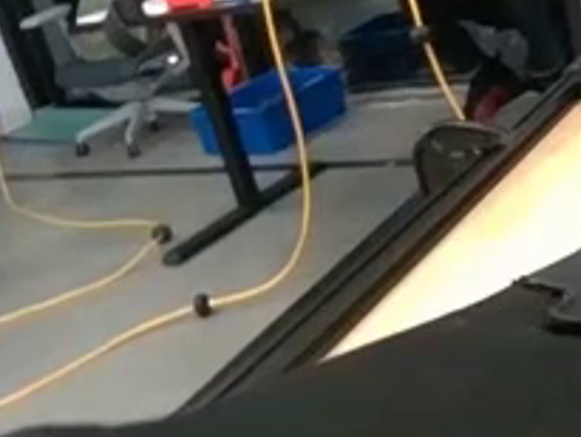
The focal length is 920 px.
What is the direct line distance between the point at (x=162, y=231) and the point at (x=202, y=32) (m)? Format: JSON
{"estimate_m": 0.75}
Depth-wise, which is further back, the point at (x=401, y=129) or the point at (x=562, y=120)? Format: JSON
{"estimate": "point at (x=401, y=129)"}
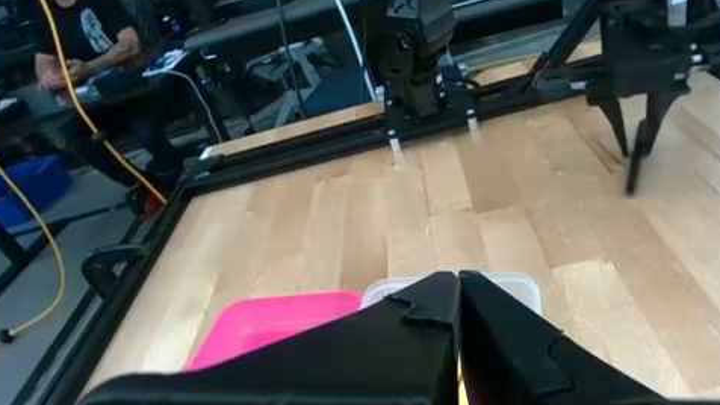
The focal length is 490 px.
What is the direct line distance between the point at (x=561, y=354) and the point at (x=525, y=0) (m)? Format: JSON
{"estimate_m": 0.92}
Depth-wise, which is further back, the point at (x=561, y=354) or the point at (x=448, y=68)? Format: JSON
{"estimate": "point at (x=448, y=68)"}
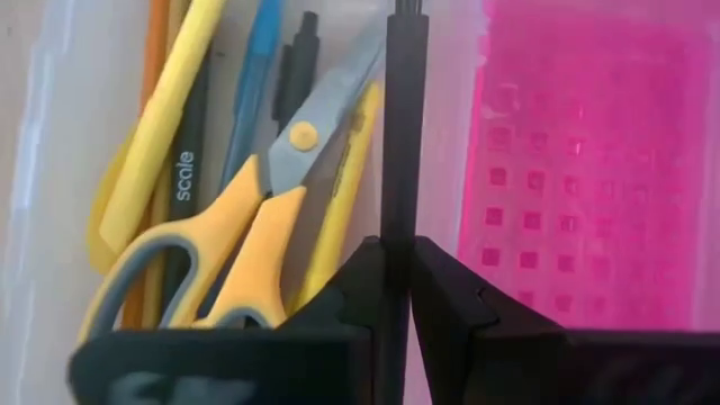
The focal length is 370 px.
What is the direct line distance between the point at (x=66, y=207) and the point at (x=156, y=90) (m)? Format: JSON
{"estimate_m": 0.06}
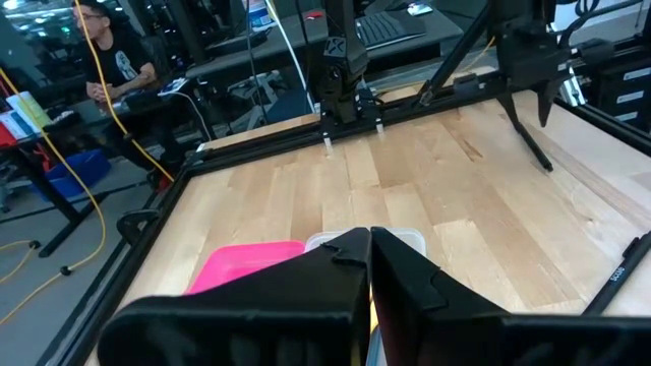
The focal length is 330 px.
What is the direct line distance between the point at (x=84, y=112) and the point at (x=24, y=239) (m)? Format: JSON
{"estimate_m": 1.50}
